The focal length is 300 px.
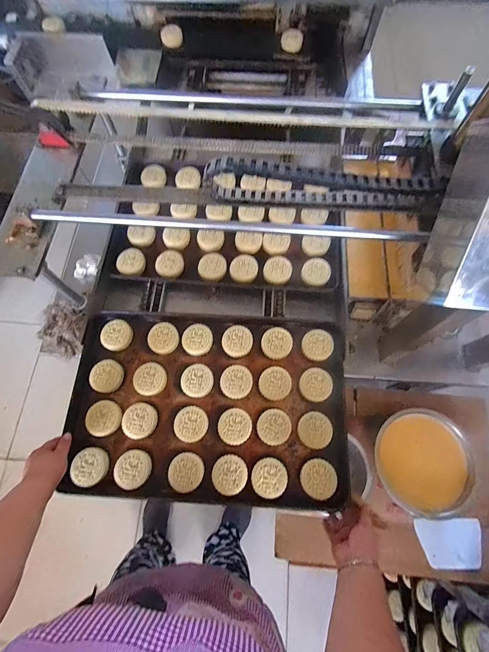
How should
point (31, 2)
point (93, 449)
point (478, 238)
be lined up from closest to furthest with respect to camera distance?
point (478, 238)
point (93, 449)
point (31, 2)

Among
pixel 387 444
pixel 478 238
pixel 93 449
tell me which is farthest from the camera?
pixel 387 444

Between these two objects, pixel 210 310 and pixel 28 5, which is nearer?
pixel 210 310

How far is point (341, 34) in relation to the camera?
1.06 m

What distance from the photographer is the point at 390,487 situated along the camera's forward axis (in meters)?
0.71

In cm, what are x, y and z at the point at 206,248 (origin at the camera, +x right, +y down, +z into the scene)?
(-10.2, -20.7, 80.4)

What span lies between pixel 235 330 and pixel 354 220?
1.377 ft

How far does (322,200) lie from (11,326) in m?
1.78

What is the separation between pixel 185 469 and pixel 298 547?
37.3cm

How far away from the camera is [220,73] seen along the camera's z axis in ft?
3.64

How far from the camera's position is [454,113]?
0.62 metres

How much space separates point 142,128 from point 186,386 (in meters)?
0.83

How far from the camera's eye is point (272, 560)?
1214mm

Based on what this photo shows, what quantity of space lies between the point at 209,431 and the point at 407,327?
0.50 m

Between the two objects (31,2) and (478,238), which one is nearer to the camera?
(478,238)

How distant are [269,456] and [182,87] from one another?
1.28 m

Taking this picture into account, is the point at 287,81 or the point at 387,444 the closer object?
the point at 387,444

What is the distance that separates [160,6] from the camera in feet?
3.65

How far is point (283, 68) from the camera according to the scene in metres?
1.08

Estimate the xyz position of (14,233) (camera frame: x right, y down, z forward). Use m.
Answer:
(-0.468, -0.188, 0.613)

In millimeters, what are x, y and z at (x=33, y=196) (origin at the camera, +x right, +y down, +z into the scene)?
(-456, -281, 654)

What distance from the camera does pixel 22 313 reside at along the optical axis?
166.0 centimetres

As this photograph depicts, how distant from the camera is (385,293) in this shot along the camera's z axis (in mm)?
733
